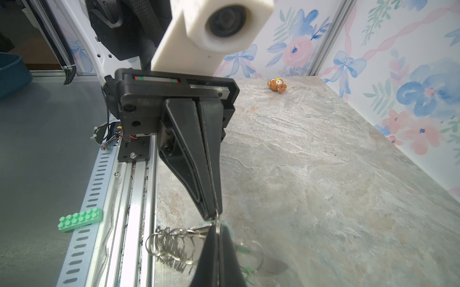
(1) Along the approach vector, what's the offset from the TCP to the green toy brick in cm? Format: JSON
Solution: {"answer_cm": 13.0}
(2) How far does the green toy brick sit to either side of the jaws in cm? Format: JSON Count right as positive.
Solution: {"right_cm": -25.3}
